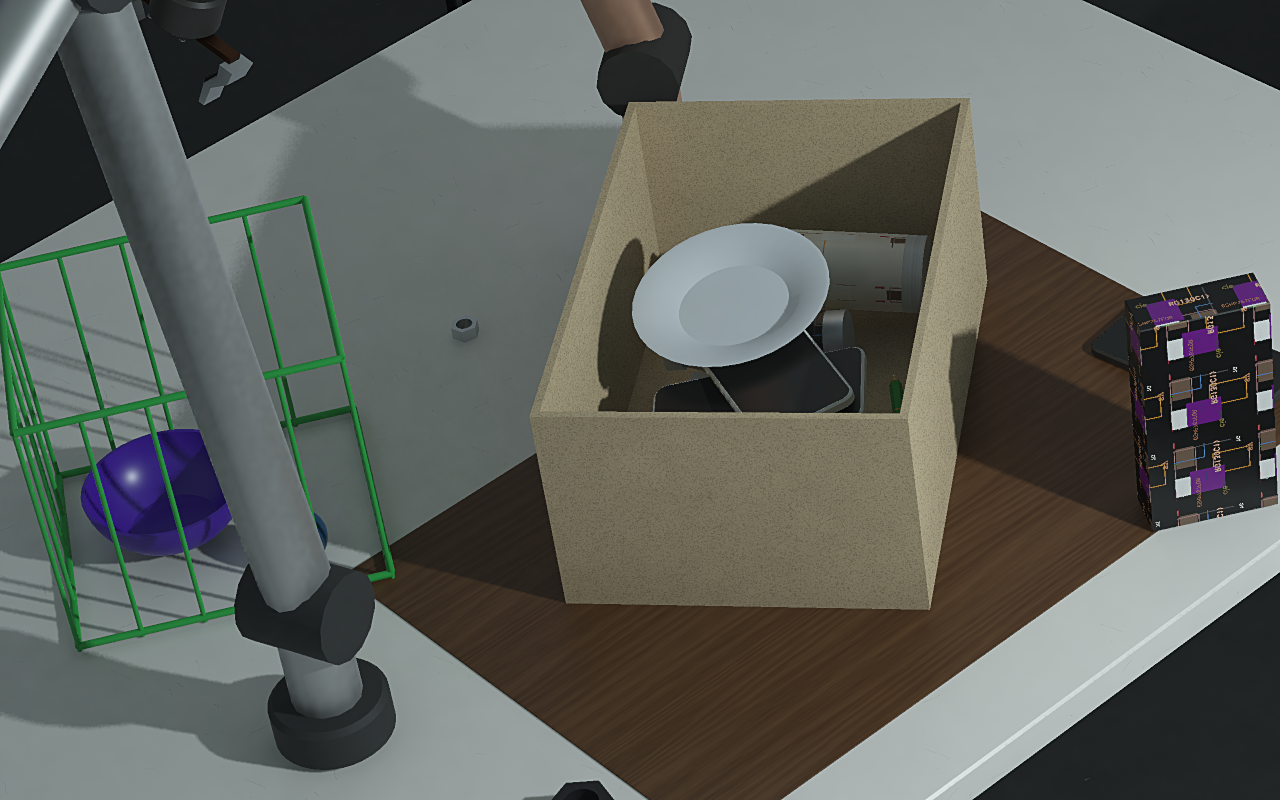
What's the range from the camera to the nut at column 465, row 328? In m, please. Answer: Approximately 2.90 m.
Depth to the bowl at column 148, row 496, please. In m, please. Answer: It's about 2.78 m away.
Distance of the plate at column 730, row 295 from the lens? In m, please. Answer: Its depth is about 2.69 m.
distance the box at column 1202, row 401 and the spot at column 818, row 567
In m, please. Answer: 0.29 m or so.
Find the real distance, not the image one, between the plate at column 730, row 295 and the nut at column 465, row 328. In m, please. Answer: About 0.29 m, straight-line.
How far do you reckon the bowl at column 148, row 496 is from the spot at column 628, row 183? In m, please. Answer: Just about 0.43 m.
Given 4.2 m, is the box at column 1202, row 401 nearer the camera than that? (yes/no) Answer: yes
